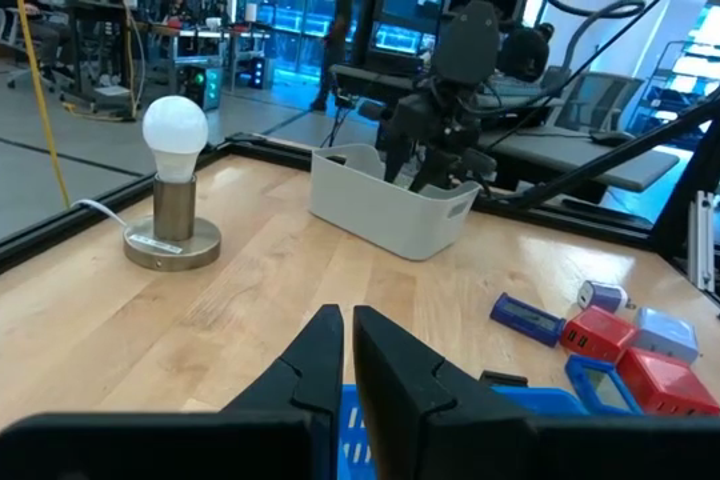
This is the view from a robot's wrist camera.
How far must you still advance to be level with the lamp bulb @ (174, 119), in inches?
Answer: 11.8 in
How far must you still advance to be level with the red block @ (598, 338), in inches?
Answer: 9.0 in
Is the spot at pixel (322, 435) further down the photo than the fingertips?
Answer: Yes
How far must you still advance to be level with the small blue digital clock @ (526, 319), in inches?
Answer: 10.4 in
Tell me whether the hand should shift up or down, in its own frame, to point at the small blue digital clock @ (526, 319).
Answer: Down
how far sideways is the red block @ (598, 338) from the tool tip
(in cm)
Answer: Right 24.5 cm
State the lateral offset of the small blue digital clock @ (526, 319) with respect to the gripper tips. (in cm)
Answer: Right 19.9 cm
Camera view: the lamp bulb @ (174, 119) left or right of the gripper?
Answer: Left
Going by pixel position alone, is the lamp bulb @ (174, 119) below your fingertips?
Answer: No
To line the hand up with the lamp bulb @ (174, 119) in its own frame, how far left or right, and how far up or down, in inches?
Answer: Left 5.0 in, up 1.2 in
